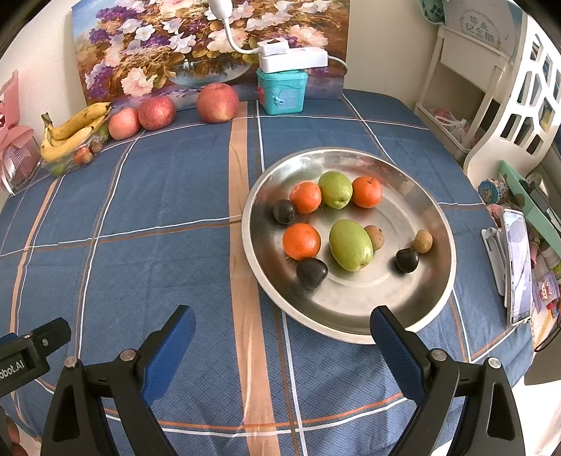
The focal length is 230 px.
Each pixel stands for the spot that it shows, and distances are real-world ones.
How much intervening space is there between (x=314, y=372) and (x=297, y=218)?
0.160 metres

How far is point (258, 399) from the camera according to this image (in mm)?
148

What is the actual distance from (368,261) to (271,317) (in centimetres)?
10.2

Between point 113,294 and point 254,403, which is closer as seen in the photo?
point 254,403

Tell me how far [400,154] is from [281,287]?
0.309m

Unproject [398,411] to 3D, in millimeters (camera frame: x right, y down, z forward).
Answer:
(109, 165, 133)

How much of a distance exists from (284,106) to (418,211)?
0.952 ft

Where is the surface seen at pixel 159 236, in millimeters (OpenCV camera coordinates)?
(-141, 8, 236)

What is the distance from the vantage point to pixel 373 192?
0.792 ft

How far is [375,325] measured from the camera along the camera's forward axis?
97 mm

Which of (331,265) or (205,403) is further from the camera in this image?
(331,265)

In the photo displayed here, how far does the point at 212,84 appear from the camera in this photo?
0.332 m

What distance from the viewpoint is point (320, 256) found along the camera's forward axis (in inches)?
8.92

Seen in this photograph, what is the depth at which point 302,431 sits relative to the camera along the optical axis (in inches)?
5.12

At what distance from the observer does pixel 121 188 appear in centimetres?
28.1

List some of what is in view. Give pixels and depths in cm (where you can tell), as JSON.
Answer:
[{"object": "phone", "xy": [518, 265]}, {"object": "teal box", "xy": [282, 91], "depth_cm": 34.7}, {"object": "flower painting", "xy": [209, 40]}, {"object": "round steel plate", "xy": [422, 301], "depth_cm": 18.4}]

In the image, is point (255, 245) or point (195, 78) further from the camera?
point (195, 78)

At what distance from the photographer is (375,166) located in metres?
0.276
